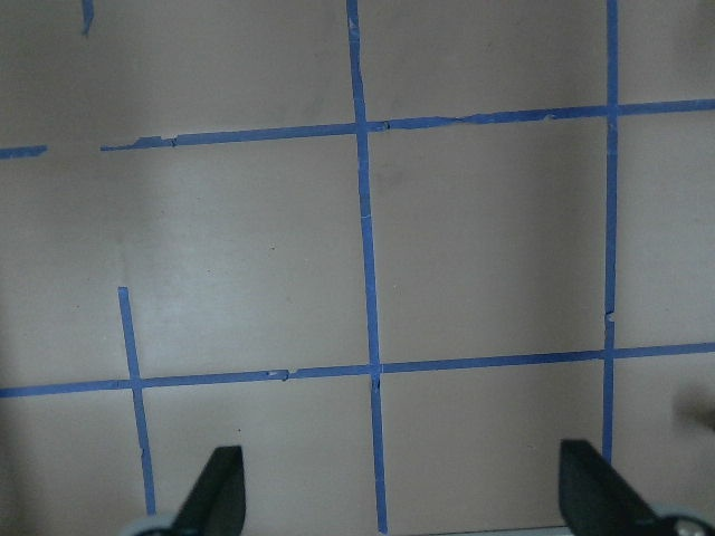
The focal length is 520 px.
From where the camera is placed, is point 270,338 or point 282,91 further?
point 270,338

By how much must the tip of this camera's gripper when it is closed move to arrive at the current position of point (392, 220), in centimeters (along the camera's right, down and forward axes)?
(2.0, -10.4, 34.6)

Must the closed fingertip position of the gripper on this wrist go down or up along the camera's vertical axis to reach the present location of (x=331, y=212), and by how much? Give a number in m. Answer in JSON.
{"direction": "up", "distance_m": 0.112}

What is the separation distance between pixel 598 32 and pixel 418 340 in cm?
33.5

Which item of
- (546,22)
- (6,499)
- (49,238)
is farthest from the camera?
(6,499)

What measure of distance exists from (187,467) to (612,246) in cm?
49.1

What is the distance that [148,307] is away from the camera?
0.521 m

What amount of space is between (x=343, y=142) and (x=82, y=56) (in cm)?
25.7

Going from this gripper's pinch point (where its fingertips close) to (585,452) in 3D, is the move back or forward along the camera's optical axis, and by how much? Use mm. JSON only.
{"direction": "back", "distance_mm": 26}

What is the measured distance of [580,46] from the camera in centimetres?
48.0

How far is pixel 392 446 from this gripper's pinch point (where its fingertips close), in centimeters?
40.6

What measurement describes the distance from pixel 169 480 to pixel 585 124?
55.5 cm

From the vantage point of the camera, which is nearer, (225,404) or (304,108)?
(304,108)

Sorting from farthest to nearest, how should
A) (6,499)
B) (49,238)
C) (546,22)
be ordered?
1. (6,499)
2. (49,238)
3. (546,22)

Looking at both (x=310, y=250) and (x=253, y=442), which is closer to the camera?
(x=310, y=250)

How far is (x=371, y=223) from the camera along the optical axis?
1.663ft

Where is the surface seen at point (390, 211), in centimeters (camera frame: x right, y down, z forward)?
(3.0, -5.5, 50.5)

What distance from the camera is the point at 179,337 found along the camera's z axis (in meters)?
0.526

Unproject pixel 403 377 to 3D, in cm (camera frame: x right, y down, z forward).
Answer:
(4.5, 11.3, 53.2)

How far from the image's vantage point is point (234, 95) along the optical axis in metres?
0.488

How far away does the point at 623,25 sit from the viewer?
1.563 ft

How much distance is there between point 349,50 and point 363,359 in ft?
0.978

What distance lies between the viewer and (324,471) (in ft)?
1.801

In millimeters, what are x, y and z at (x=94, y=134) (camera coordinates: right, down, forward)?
(-253, -128, 495)

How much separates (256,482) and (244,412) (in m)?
0.080

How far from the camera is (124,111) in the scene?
1.612 feet

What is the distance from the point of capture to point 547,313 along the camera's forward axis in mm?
520
